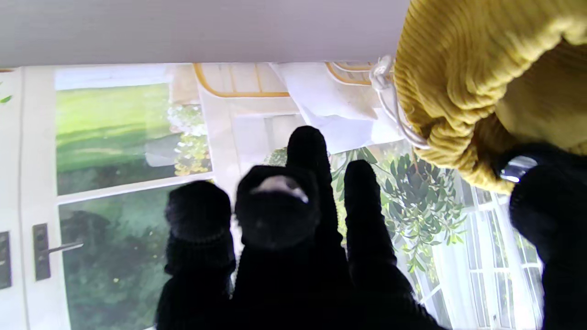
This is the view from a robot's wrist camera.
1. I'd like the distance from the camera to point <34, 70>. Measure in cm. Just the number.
37.0
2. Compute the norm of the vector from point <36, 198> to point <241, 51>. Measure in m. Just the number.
0.376
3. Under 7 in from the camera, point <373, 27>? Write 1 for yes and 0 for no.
0
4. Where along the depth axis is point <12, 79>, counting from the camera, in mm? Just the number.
358
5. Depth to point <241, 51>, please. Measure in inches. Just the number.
17.5
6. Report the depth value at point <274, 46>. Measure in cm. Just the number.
45.3
